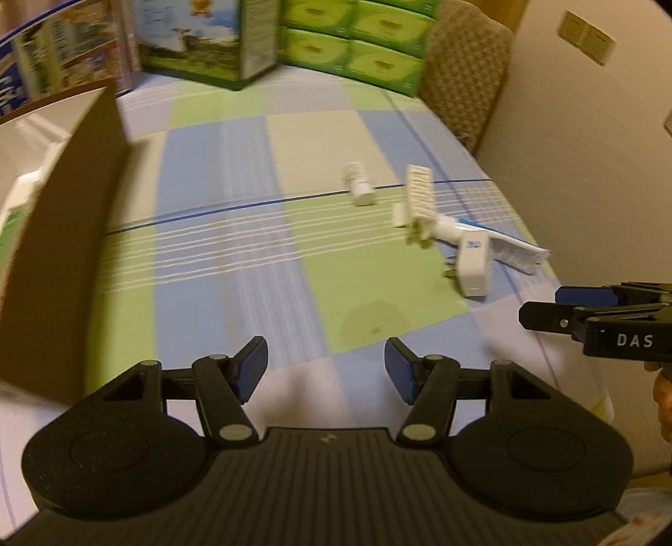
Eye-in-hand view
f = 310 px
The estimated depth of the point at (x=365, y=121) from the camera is 44 centimetres.
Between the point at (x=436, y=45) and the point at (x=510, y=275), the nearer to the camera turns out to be the point at (x=510, y=275).
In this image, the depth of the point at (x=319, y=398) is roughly 23 centimetres.
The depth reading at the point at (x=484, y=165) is 94 centimetres.
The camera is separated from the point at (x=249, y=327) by 26 centimetres.
